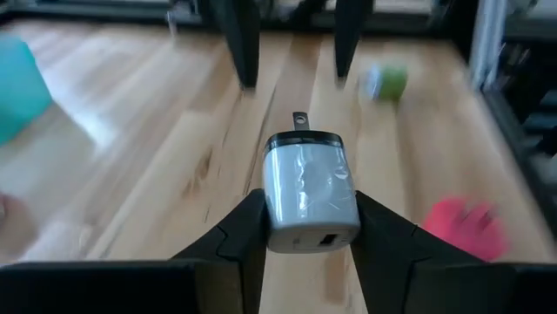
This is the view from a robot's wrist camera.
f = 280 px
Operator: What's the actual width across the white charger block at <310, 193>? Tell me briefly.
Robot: I'd estimate 3 cm.
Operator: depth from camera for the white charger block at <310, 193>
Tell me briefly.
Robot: It's 8 cm away.
